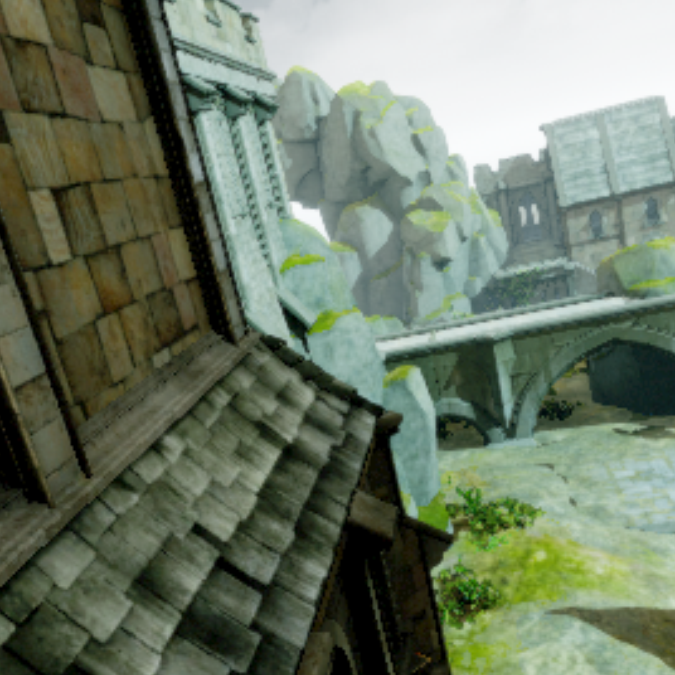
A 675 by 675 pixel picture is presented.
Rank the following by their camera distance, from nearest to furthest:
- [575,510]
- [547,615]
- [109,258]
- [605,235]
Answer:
[109,258] → [547,615] → [575,510] → [605,235]

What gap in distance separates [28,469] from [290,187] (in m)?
67.4

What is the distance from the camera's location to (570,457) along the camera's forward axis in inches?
1256

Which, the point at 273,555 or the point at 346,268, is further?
the point at 346,268

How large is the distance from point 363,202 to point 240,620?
62.4m

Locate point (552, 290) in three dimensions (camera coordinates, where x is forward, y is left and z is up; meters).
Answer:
(62.47, -16.06, 3.03)

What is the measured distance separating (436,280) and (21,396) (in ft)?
192

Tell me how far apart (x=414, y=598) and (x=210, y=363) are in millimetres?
4486

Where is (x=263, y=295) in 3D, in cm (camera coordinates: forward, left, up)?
(2069, 191, 91)

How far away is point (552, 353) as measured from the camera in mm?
33542

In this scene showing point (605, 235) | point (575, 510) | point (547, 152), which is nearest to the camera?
point (575, 510)

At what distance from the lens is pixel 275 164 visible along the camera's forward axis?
24.5 meters

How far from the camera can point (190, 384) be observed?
7254mm

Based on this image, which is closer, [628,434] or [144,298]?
[144,298]

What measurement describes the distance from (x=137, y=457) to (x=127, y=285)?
1.71m

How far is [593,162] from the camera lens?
64190mm

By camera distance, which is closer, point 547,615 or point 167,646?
point 167,646

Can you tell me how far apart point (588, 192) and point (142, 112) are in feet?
195

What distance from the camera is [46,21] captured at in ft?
21.2

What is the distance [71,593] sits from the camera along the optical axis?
13.7ft

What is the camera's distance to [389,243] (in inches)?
2597

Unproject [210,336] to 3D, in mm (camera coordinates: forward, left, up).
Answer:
(8504, 1344, -35)

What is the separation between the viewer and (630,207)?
62912mm
